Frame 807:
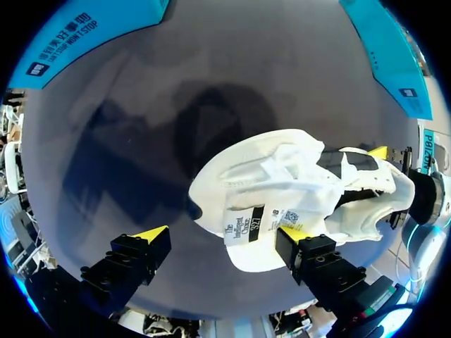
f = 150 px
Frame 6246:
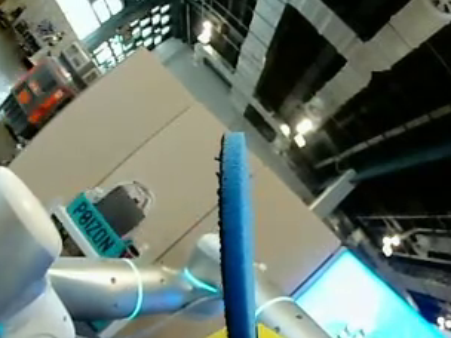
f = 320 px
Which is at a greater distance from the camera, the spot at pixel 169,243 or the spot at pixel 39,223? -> the spot at pixel 169,243
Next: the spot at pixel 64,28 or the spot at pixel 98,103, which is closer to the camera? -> the spot at pixel 98,103
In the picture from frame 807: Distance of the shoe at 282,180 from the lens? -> 0.104 metres
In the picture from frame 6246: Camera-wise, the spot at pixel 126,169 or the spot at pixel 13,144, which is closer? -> the spot at pixel 126,169
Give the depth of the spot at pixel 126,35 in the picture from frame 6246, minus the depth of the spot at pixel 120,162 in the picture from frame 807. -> 8.348 metres
